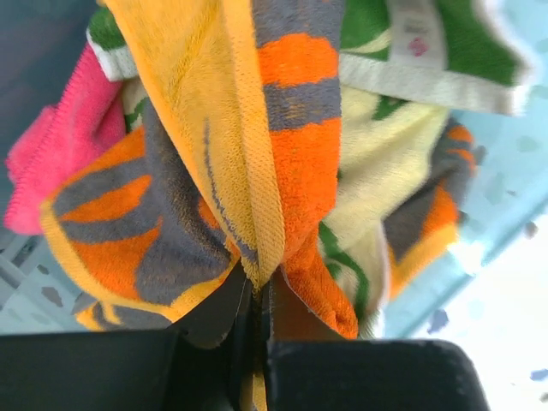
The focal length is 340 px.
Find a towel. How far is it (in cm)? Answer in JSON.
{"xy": [73, 132], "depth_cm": 19.5}
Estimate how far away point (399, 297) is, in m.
0.162
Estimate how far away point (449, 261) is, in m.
0.155
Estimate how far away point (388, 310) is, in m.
0.164
